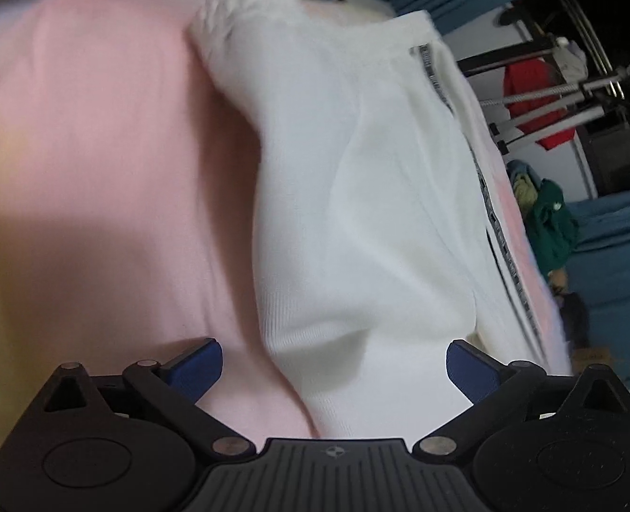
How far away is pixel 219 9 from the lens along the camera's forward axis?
171 millimetres

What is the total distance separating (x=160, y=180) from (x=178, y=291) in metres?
0.055

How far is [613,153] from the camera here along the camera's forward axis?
1.358 m

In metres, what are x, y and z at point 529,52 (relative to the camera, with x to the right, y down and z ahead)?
(0.623, -0.609, 0.773)

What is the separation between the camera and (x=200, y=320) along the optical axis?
15.9 centimetres

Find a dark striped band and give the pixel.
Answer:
[504,242]

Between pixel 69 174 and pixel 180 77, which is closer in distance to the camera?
pixel 69 174

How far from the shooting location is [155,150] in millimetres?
162

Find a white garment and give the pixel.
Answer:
(356,194)

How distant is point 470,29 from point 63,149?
201.0cm

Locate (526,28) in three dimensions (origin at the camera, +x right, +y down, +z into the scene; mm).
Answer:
(1080, -1199, 1303)

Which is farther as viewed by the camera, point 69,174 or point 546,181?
point 546,181

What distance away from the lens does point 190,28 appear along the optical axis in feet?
0.608

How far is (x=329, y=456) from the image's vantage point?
5.8 centimetres

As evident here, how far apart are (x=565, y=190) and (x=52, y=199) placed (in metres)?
2.091

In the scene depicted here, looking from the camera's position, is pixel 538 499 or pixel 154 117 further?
pixel 154 117

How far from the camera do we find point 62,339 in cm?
11.5

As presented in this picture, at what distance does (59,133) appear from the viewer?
127 millimetres

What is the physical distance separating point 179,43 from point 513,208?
61.8 cm
